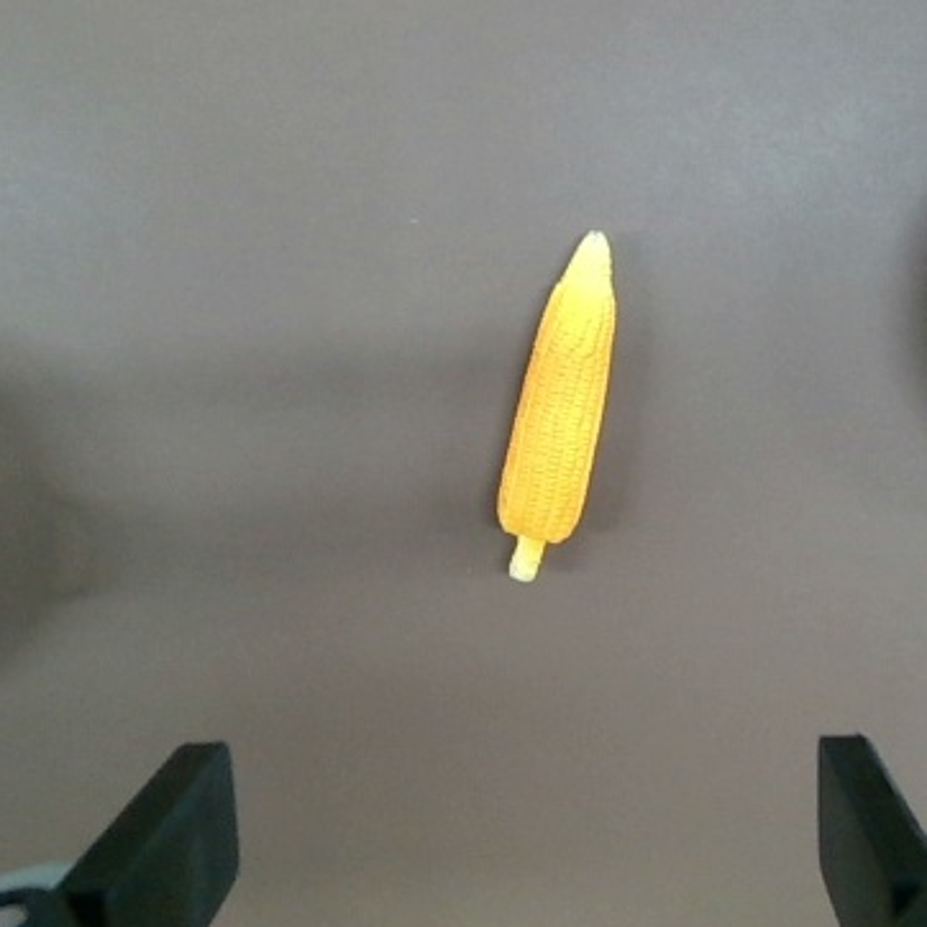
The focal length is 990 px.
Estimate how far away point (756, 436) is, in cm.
60.2
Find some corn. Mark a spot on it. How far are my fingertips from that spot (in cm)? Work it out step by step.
Where the fingertips would meet: at (530, 754), depth ≈ 16.4 cm
Corn: at (564, 390), depth ≈ 55.8 cm
Forward = object depth − fingertip depth = 55.8 − 16.4 = 39.4 cm
Right of the fingertips ≈ -0.6 cm
Down from the fingertips ≈ -6.1 cm
Total distance = √(forward² + right² + down²) = √(39.4² + (-0.6)² + (-6.1)²) = 39.9 cm
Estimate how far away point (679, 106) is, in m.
0.570
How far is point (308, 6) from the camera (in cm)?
56.8
